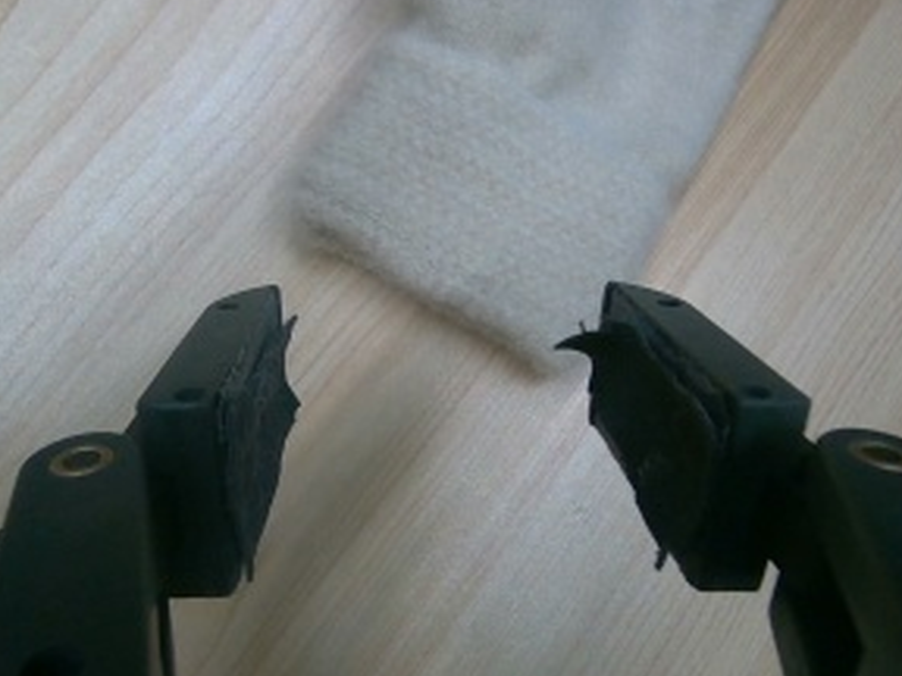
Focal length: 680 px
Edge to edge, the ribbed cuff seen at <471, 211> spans 7.0 cm.
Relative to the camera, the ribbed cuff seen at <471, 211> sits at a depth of 14.1 cm.
